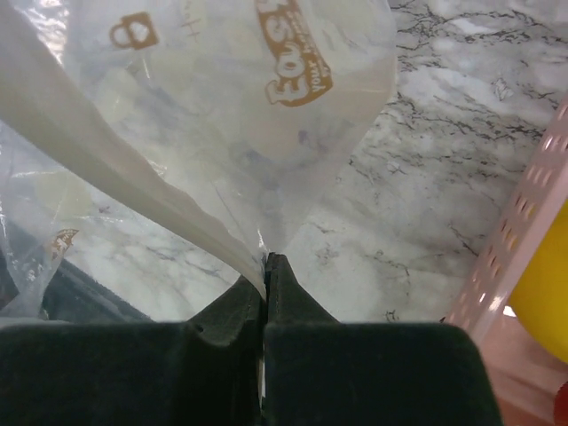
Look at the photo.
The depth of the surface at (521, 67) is 7.0 inches.
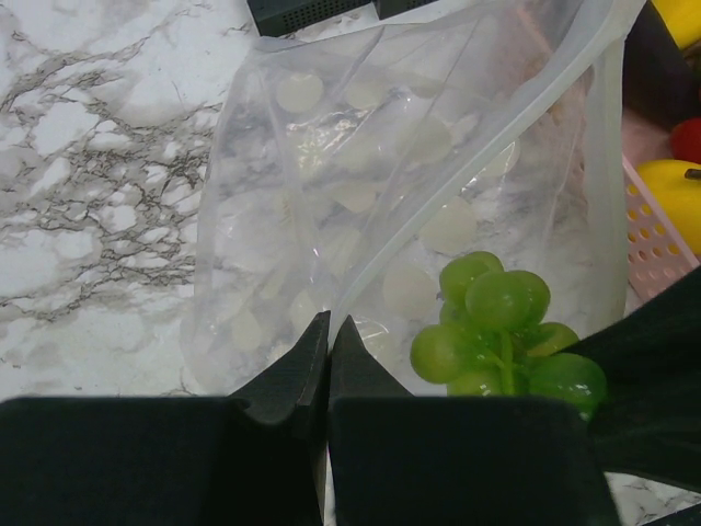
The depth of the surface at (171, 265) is 13.6 inches.
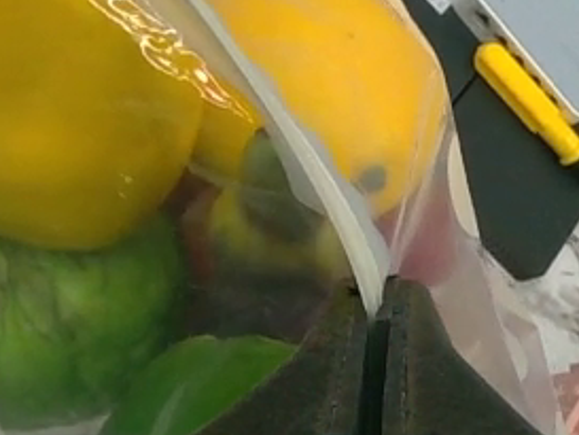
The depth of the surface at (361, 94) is 6.6 inches.
